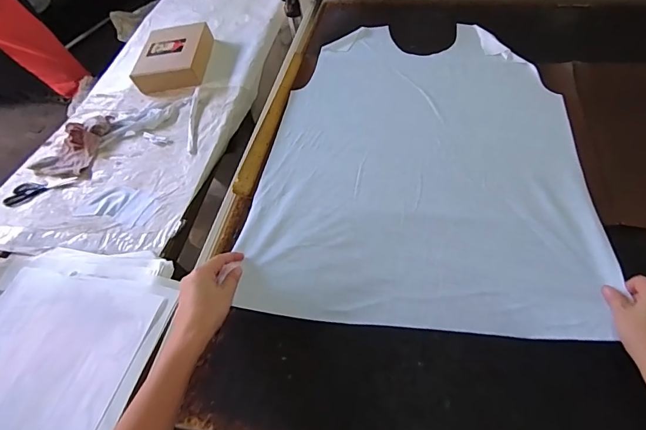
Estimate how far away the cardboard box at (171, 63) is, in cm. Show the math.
Edge pixels: (137, 59), (209, 59)
Actual span ~ 24.5 cm
Span in pixels = 209 - 137 = 72 px
Focal length ~ 390 px
Depth = focal length * actual span / span in pixels = 390 * 24.5 / 72 = 132.7 cm
